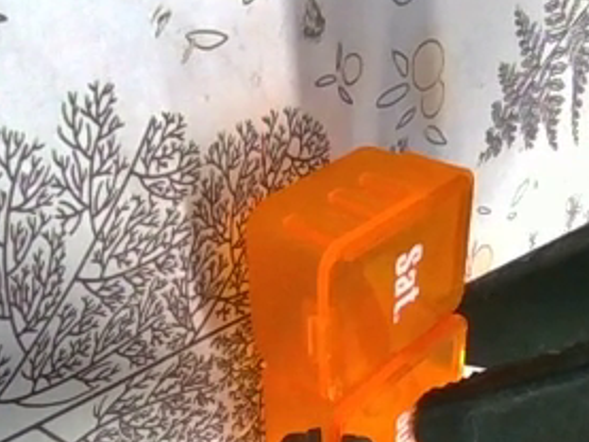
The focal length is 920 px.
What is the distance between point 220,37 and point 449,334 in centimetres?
6.5

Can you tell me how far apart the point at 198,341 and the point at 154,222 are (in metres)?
0.02

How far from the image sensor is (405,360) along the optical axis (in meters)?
0.15

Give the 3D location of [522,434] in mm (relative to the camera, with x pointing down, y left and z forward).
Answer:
(37, -39, 152)

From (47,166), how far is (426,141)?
90 mm

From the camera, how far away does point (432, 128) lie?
0.615ft

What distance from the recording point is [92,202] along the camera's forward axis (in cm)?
12.5

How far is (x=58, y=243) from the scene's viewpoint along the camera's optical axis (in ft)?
0.40

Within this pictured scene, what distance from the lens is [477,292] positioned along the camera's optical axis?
17.4cm

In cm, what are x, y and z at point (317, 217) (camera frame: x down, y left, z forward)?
(0.0, -0.4, 13.9)

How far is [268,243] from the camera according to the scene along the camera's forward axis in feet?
0.46

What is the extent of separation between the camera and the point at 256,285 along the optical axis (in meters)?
0.14

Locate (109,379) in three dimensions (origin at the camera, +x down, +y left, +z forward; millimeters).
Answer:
(24, 27, 135)

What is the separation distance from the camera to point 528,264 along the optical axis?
17.0cm

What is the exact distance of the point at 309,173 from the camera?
160mm

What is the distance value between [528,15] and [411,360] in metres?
0.09

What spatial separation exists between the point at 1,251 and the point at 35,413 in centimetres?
2.5

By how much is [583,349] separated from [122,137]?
0.08 metres
